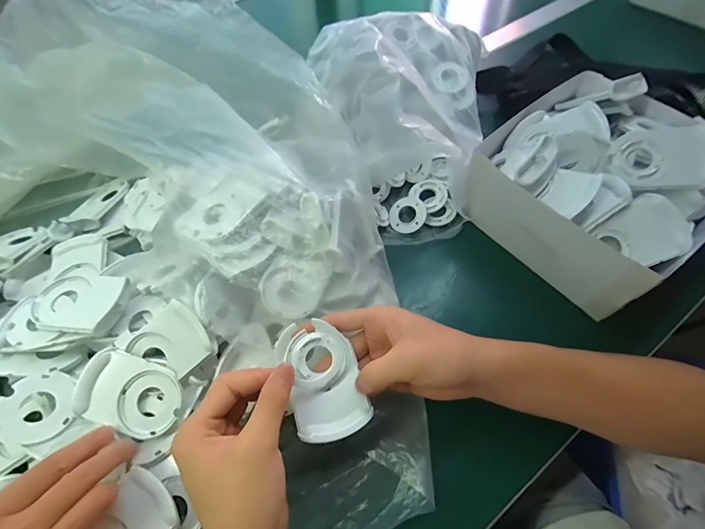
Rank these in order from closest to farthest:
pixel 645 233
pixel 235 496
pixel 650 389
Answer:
pixel 235 496 → pixel 650 389 → pixel 645 233

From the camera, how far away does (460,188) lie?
0.407 m

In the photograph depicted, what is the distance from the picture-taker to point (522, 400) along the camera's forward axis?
0.275m

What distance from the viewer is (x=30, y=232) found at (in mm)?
435

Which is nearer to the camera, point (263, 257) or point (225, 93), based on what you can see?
point (263, 257)

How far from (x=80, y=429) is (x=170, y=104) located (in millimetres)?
317

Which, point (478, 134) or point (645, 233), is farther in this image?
point (478, 134)

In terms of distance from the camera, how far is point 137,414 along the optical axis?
0.296 metres

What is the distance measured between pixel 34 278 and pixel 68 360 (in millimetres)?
141

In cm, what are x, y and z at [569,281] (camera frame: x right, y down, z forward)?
(21.8, 1.7, 36.0)

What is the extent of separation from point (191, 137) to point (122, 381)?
22.9 cm

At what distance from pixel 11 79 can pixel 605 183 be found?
2.244 feet

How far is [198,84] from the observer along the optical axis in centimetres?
41.1

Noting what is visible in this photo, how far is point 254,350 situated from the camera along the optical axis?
323 millimetres

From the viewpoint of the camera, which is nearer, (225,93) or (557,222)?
(557,222)

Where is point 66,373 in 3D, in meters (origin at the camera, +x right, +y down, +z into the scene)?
(-0.254, 0.097, 0.318)

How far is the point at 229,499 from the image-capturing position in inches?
8.17

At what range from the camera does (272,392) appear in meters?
0.241

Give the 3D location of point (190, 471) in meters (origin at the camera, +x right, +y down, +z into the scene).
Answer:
(-0.100, 0.128, 0.222)

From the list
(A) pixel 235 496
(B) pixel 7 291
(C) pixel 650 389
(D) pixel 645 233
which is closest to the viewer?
(A) pixel 235 496

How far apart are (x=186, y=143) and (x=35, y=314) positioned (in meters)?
0.204

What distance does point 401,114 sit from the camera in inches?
15.42

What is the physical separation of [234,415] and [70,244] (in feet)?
0.953
